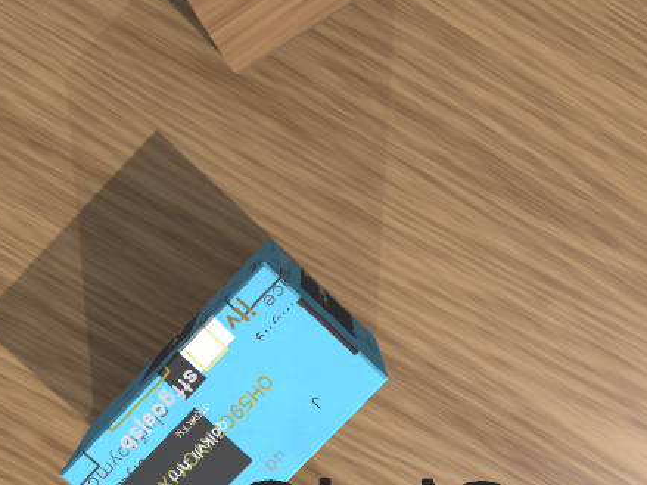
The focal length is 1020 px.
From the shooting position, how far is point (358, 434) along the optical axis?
32.8cm

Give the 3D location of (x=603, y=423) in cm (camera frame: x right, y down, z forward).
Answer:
(9.0, 5.8, 33.0)

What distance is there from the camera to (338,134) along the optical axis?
0.315m

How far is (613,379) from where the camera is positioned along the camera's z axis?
0.328 metres

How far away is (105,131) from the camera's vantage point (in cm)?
31.3

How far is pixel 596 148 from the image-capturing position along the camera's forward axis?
317 millimetres

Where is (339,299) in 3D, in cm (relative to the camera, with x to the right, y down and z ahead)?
(0.5, 1.8, 32.2)

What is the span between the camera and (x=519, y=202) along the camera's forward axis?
1.047 ft

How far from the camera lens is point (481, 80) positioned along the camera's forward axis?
1.029 feet

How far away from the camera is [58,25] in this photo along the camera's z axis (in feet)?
1.013

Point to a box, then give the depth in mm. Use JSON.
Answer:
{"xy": [226, 409], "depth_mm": 277}
